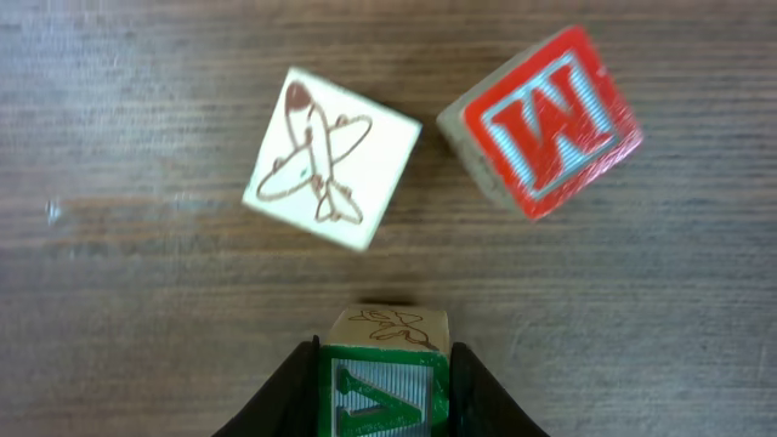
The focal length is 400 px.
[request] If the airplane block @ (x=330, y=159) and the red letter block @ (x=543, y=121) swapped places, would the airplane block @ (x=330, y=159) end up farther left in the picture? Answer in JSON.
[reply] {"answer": "no"}
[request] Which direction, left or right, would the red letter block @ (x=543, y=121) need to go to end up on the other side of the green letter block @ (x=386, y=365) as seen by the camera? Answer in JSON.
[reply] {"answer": "left"}
